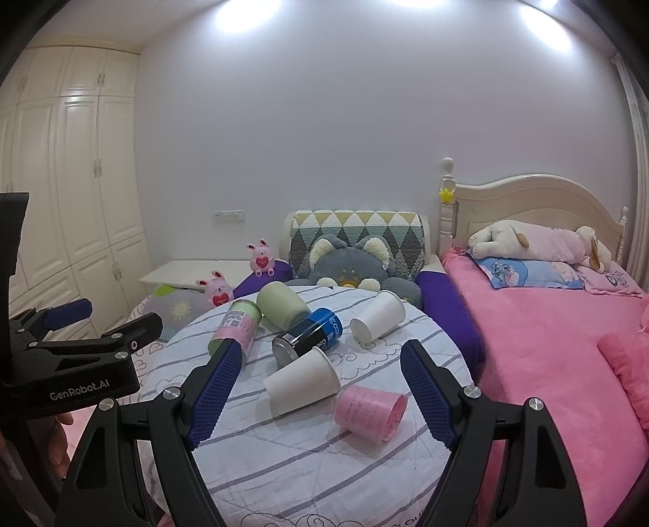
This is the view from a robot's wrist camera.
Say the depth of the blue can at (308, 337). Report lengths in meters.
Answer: Relative to the camera, the blue can at (308, 337) sits at a depth of 0.362 m.
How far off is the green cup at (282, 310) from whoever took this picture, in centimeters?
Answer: The distance between the lens and the green cup at (282, 310) is 43.9 cm.
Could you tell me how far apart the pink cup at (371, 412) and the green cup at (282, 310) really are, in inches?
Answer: distance from the pink cup at (371, 412) to the green cup at (282, 310) is roughly 10.0 in
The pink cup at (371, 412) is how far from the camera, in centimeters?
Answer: The pink cup at (371, 412) appears at a camera distance of 22.9 cm.
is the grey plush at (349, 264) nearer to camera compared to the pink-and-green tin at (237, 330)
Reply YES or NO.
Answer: NO
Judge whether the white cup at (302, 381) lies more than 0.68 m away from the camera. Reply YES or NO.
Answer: NO
